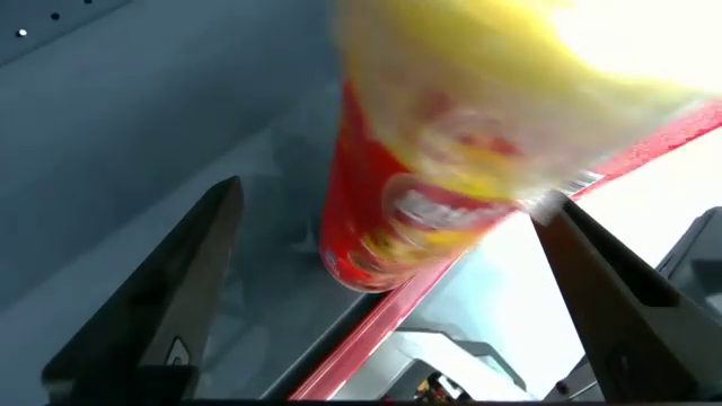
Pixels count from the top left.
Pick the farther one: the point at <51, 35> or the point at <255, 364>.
The point at <51, 35>.
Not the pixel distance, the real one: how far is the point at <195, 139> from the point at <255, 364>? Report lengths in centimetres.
16.2 cm.
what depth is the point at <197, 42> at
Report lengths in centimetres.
30.2 cm.
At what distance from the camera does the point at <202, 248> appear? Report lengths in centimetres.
9.6 cm.
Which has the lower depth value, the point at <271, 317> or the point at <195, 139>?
The point at <271, 317>.
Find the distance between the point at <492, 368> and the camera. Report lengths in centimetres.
103.0 cm.
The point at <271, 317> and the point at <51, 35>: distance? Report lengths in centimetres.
27.3 cm.
